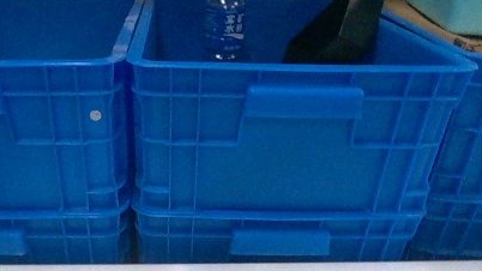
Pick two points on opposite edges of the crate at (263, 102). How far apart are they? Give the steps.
True span ≈ 29.3 cm
Opposite edges: (135, 102), (455, 103)
Span in pixels = √((455 − 135)² + (103 − 102)²) = 320 px
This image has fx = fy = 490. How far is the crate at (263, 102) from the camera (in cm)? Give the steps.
Distance = focal length × true span ÷ span in pixels = 490 × 29.3 ÷ 320 = 44.9 cm
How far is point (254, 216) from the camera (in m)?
0.49
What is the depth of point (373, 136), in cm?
45.4
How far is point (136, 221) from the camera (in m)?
0.52
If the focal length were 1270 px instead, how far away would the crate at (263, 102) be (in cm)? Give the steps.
Distance = focal length × true span ÷ span in pixels = 1270 × 29.3 ÷ 320 = 116.3 cm
